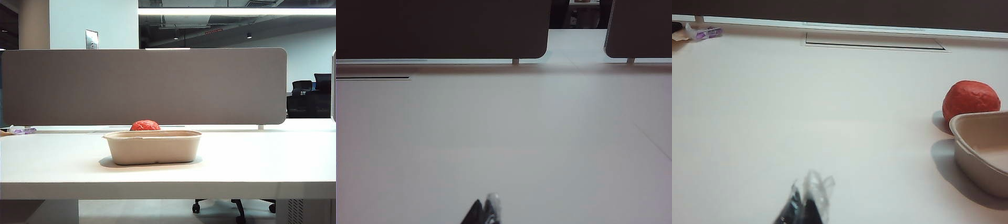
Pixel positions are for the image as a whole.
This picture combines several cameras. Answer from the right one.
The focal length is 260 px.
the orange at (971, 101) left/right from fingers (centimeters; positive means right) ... 20
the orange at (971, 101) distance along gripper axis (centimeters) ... 25
